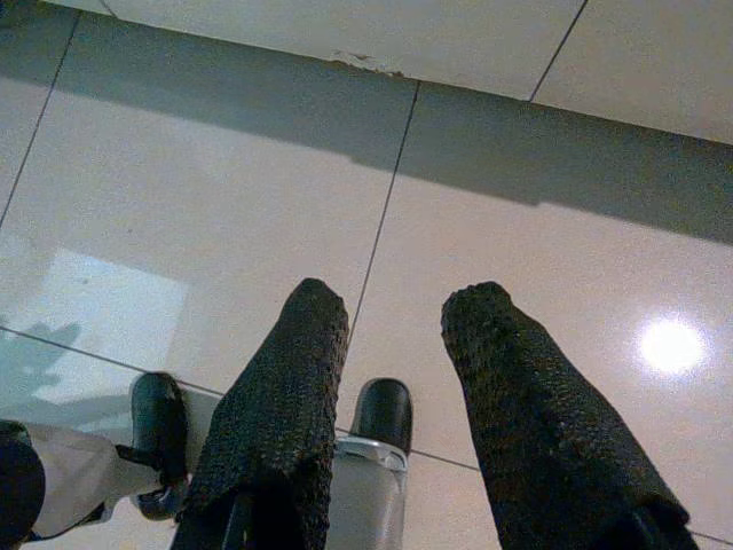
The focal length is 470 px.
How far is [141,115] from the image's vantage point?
2.318 feet

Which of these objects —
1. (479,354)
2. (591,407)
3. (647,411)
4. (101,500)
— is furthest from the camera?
(647,411)

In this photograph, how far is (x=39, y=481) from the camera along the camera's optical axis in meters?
0.360

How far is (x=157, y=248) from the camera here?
67.3 centimetres

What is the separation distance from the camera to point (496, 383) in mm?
77

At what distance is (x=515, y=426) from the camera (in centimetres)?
7.0

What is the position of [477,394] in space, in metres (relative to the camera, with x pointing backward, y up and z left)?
(-0.086, -0.024, -0.022)

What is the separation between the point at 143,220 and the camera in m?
0.681

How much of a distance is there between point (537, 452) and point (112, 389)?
2.363 ft

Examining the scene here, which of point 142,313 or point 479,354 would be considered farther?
point 142,313

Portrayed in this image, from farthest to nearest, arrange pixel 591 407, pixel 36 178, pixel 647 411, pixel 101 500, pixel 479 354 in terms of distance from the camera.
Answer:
pixel 36 178, pixel 647 411, pixel 101 500, pixel 479 354, pixel 591 407

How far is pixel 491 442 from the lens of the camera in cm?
7.8

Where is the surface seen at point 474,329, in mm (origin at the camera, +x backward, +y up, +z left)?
(-88, -12, -22)

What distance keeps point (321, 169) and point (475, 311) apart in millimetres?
601

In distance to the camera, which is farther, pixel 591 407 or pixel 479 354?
pixel 479 354

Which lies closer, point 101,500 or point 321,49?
point 101,500

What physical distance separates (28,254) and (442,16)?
26.29 inches

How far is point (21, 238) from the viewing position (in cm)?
69.8

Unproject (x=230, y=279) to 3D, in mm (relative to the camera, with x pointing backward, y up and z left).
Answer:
(-656, -14, 186)

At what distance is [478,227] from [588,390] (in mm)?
583

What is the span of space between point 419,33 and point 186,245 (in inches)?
16.63

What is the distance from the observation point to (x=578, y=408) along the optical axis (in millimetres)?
64
